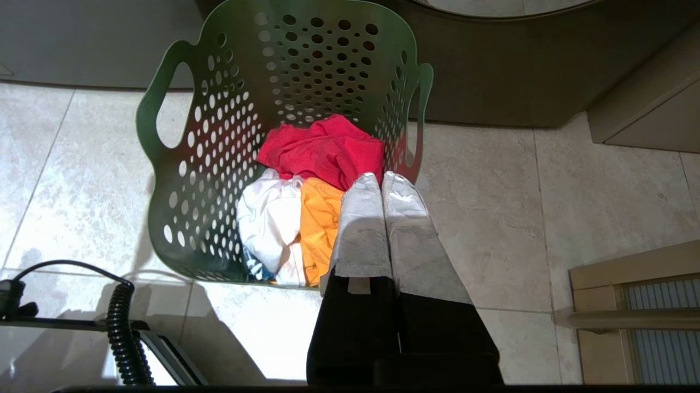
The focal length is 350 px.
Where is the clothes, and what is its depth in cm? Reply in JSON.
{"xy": [311, 186], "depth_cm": 55.1}
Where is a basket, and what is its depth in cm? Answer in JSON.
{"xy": [219, 163], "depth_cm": 51.1}
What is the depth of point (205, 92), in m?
0.46
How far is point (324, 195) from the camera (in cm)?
54.5
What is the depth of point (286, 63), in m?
0.58
